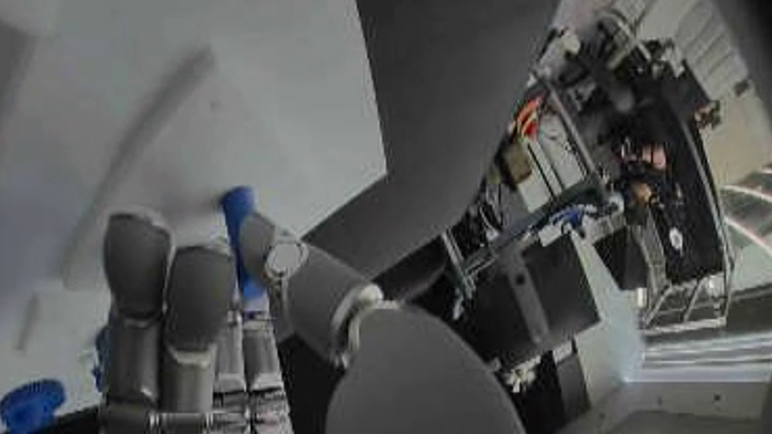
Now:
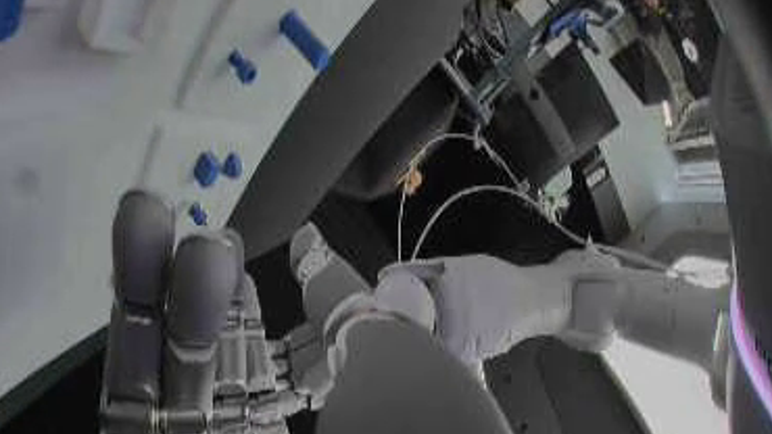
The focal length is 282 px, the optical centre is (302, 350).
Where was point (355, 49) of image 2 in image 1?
[341, 224]
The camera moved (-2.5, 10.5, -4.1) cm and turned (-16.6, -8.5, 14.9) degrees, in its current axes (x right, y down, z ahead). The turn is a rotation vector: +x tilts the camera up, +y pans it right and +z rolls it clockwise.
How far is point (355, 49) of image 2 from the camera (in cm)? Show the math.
In image 1: (341, 224)
Lens distortion: too large to triangulate
Estimated depth ≈ 25.2 cm
